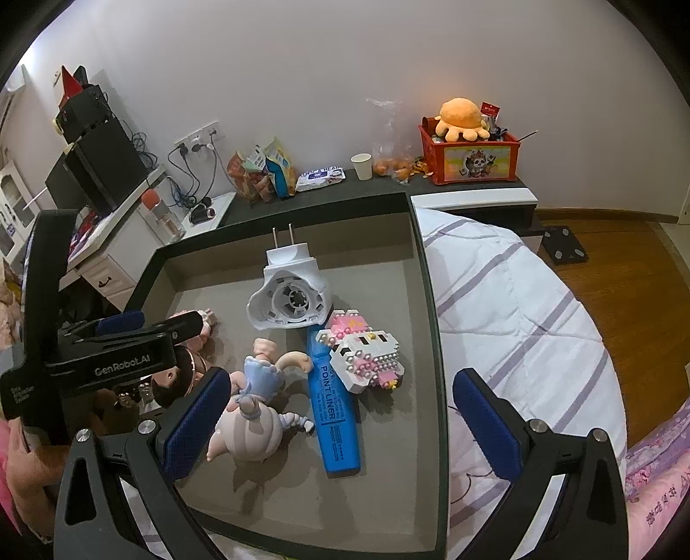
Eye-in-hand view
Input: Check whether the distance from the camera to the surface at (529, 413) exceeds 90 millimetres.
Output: yes
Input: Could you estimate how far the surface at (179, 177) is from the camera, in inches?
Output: 39.6 inches
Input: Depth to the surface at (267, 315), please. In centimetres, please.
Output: 18.4 centimetres
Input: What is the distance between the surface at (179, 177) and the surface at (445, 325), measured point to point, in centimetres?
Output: 131.5 centimetres
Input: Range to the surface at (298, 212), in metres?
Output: 0.219 metres
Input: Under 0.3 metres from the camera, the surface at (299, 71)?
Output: no
